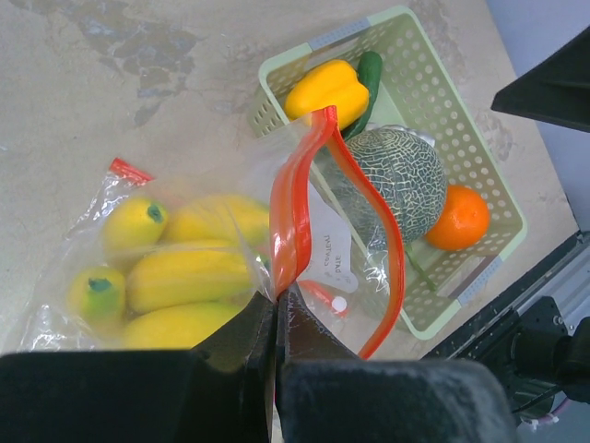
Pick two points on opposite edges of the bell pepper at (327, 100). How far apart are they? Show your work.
True size ≈ 6.5 cm
Edge pixels: (306, 75), (348, 126)
Size in the image = √((348 − 306)² + (126 − 75)²) = 66 px
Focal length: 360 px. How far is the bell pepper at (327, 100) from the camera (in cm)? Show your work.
Depth = focal length × true size ÷ size in the image = 360 × 6.5 ÷ 66 = 35.5 cm
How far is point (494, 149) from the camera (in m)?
0.535
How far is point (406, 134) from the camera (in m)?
0.331
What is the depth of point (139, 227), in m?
0.261
